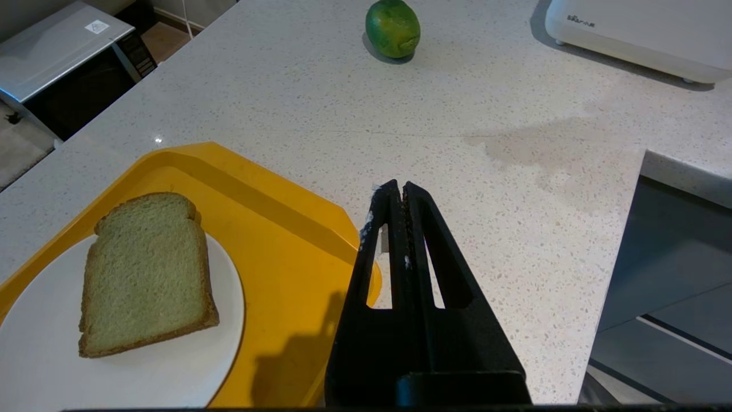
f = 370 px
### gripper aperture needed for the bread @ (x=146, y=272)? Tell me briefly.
Maybe 112 millimetres.

